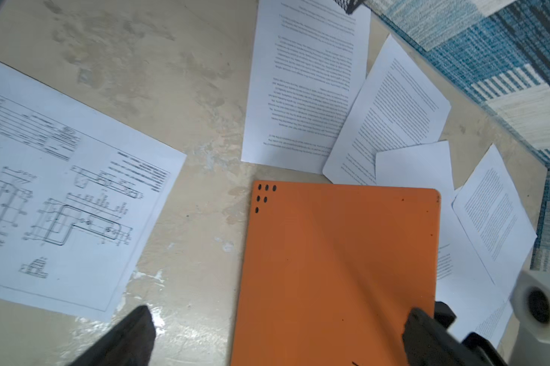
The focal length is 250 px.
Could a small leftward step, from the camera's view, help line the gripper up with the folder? No
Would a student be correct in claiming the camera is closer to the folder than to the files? Yes
